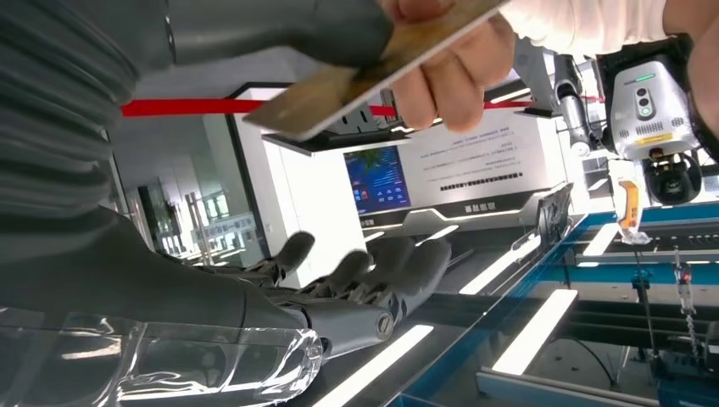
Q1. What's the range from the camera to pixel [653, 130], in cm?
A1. approx. 146.9 cm

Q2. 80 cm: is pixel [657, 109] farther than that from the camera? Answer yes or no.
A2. yes

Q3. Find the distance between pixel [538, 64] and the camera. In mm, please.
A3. approx. 2816 mm

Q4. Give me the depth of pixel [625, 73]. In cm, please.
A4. approx. 146.6 cm

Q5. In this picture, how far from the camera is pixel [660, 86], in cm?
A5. approx. 140.0 cm

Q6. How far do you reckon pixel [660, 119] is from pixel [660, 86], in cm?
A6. approx. 12.8 cm

